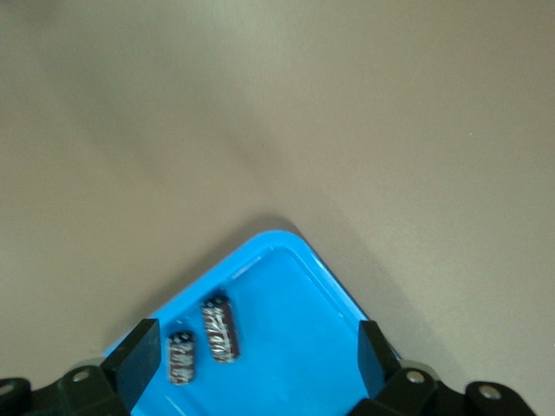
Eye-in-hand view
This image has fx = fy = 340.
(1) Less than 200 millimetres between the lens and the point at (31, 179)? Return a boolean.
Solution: False
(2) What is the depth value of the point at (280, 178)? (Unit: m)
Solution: 0.33 metres, roughly.
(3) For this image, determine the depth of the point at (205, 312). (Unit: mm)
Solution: The point at (205, 312) sits about 331 millimetres away.
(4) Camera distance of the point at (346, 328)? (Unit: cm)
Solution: It's about 35 centimetres away.
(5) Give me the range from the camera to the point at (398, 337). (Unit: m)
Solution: Depth: 0.35 metres.
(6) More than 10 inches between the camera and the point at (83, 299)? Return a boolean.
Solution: True
